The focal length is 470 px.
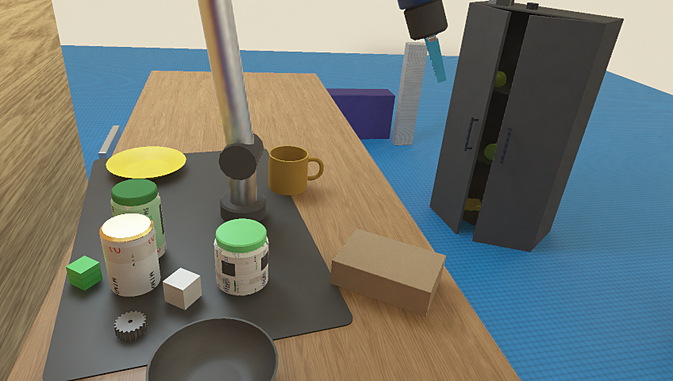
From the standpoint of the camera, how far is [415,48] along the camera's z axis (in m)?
2.72

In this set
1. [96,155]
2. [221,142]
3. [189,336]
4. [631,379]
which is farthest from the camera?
[96,155]

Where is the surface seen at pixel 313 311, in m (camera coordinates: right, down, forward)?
(-0.036, 0.186, 0.717)

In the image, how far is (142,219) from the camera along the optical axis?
2.319 ft

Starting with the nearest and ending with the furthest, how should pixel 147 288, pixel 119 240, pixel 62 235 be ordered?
pixel 119 240 → pixel 147 288 → pixel 62 235

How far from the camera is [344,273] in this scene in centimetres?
75.6

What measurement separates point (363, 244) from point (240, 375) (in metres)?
0.30

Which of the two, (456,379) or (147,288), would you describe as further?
(147,288)

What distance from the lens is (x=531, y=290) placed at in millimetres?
1809

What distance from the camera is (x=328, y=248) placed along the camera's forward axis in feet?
2.85

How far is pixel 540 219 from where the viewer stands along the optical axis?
1.96m

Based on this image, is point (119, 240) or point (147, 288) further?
point (147, 288)

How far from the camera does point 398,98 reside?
2911 millimetres

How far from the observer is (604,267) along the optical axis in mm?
1986

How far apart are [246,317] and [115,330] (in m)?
0.18

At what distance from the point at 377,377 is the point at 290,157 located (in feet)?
1.92

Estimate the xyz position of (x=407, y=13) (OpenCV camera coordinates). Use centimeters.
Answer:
(11.4, -28.4, 75.0)

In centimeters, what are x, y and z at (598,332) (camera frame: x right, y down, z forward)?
(91.5, 49.8, 163.2)

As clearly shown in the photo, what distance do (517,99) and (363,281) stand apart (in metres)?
1.30

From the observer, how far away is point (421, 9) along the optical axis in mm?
732

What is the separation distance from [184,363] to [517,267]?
163.5 centimetres

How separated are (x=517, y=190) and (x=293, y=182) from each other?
4.061 ft

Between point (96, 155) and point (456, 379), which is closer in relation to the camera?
point (456, 379)
